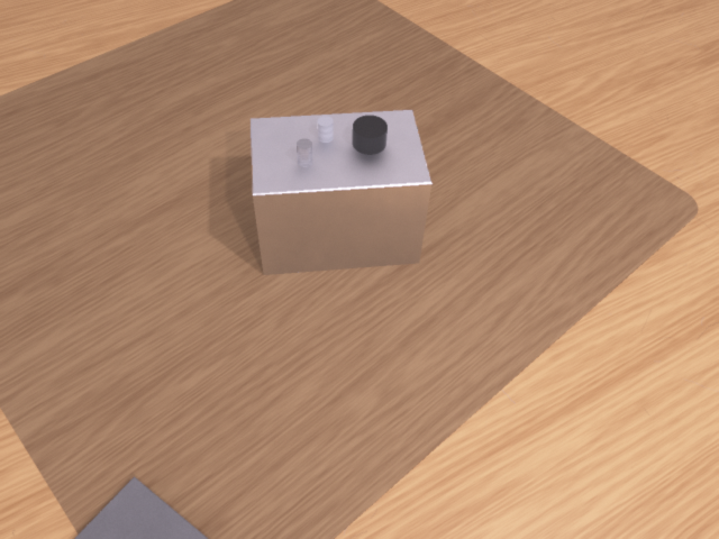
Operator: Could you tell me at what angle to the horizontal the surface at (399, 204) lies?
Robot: 90°
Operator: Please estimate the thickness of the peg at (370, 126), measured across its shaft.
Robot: 0.8 inches
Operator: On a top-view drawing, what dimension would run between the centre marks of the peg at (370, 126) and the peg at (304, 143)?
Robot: 1.5 inches
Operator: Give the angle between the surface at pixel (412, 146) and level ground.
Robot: 0°
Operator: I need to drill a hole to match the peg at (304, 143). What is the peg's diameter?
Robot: 0.3 inches
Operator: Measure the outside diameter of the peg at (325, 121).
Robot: 0.3 inches
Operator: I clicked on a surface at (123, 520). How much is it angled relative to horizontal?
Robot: 0°
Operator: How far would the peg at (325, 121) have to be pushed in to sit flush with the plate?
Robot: 0.5 inches
